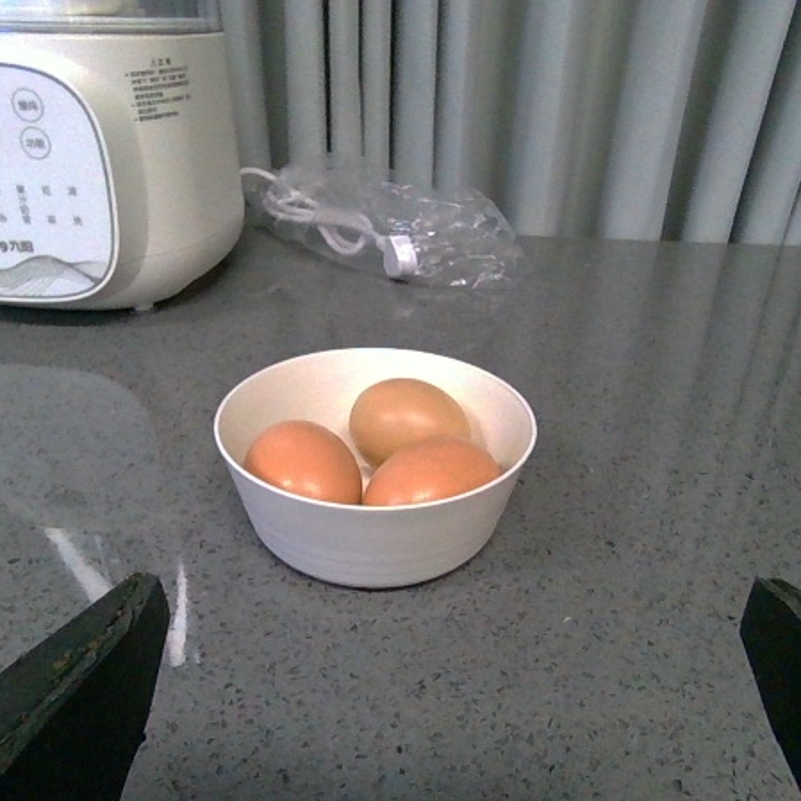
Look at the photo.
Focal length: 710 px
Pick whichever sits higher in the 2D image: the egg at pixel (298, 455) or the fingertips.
the egg at pixel (298, 455)
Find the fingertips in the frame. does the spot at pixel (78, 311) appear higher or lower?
higher
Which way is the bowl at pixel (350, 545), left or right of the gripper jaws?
left
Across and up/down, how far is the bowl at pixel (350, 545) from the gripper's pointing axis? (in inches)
left 1, down 3
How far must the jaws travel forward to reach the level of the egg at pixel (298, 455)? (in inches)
6
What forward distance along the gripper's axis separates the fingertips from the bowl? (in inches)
4
